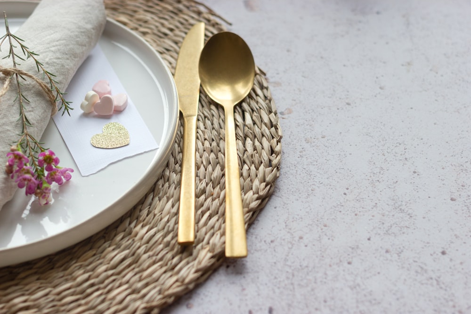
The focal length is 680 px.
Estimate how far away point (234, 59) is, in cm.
59.6
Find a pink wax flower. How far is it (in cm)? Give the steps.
Position in the image: (27, 180)
Opposite edges: (22, 167), (31, 194)
Apparent size = sqrt((31 - 22)**2 + (194 - 167)**2) = 28 px
Physical size ~ 2.0 cm
Depth = focal length * physical size / apparent size = 680 * 2.0 / 28 = 48.6 cm
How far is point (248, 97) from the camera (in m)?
0.592
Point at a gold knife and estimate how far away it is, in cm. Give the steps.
Position in the image: (189, 114)
Opposite edges: (185, 242), (196, 24)
Apparent size = sqrt((196 - 185)**2 + (242 - 24)**2) = 218 px
Physical size ~ 18.5 cm
Depth = focal length * physical size / apparent size = 680 * 18.5 / 218 = 57.7 cm
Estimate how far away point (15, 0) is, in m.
0.625
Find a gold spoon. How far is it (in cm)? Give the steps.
Position in the image: (228, 92)
Opposite edges: (224, 31), (236, 255)
Apparent size = sqrt((236 - 224)**2 + (255 - 31)**2) = 224 px
Physical size ~ 19.6 cm
Depth = focal length * physical size / apparent size = 680 * 19.6 / 224 = 59.5 cm
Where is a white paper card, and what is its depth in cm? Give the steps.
Position in the image: (95, 122)
Opposite edges: (86, 58), (109, 164)
Apparent size = sqrt((109 - 86)**2 + (164 - 58)**2) = 108 px
Physical size ~ 8.8 cm
Depth = focal length * physical size / apparent size = 680 * 8.8 / 108 = 55.4 cm
